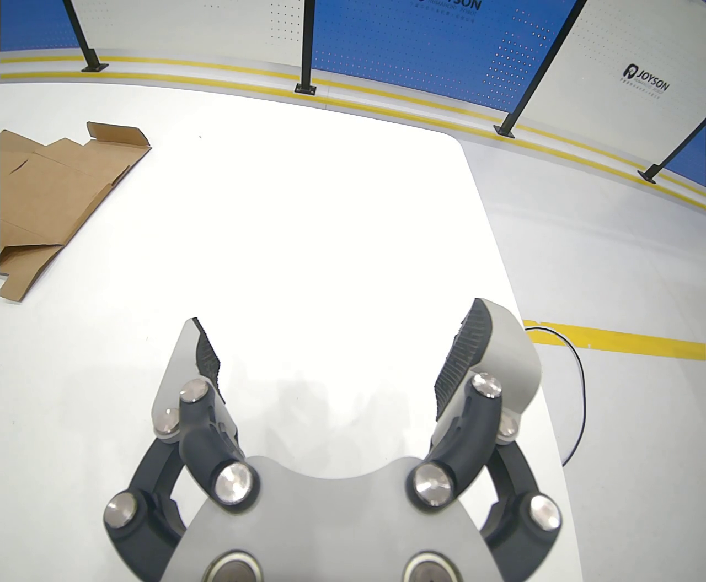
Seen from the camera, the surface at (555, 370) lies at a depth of 112.1 centimeters.
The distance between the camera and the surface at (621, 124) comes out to 179.0 centimeters.
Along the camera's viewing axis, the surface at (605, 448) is 98.4 centimeters out.
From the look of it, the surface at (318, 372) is 20.5 centimeters from the camera.
